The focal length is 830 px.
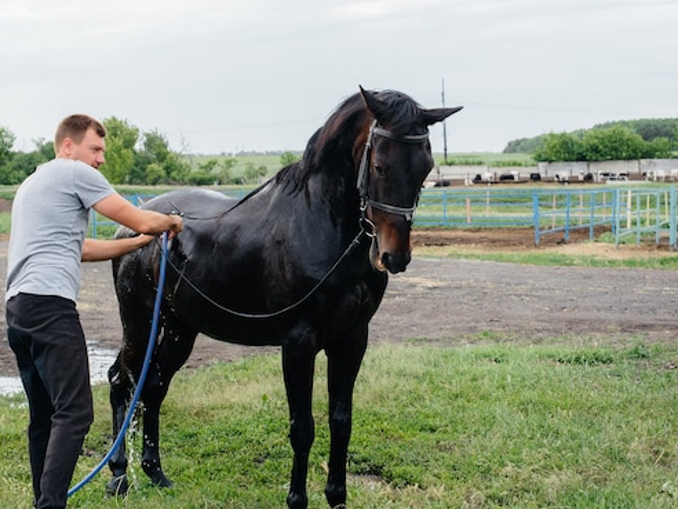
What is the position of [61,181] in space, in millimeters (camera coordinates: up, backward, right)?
(325, -3662, -1235)

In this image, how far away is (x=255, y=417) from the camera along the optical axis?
6.28 m

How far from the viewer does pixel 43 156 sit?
78879 mm

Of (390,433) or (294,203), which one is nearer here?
(294,203)

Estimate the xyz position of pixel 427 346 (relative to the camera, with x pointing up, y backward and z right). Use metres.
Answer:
(-1.02, -9.24, 0.98)

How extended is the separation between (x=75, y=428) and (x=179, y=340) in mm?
1647

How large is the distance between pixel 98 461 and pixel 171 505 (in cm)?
113

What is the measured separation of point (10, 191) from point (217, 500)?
159 ft

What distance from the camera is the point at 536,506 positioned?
14.7 ft

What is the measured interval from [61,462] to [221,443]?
2.20 meters

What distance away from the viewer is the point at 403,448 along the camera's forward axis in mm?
5559

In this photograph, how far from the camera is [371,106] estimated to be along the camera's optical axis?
3.78 metres

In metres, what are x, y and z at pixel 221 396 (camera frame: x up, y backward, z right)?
(-1.17, -6.85, -0.97)

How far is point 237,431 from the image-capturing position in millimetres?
5983

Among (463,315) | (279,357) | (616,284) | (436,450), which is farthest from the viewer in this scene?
(616,284)

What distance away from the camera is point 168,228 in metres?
4.05

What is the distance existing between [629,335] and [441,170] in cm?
6347

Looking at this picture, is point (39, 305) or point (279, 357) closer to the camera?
point (39, 305)

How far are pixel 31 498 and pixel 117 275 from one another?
152 centimetres

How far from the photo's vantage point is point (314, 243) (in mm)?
4111

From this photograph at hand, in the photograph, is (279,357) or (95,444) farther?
(279,357)

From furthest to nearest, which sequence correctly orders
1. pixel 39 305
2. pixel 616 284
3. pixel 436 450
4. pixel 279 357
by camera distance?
pixel 616 284, pixel 279 357, pixel 436 450, pixel 39 305

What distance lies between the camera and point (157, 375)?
5.20 m
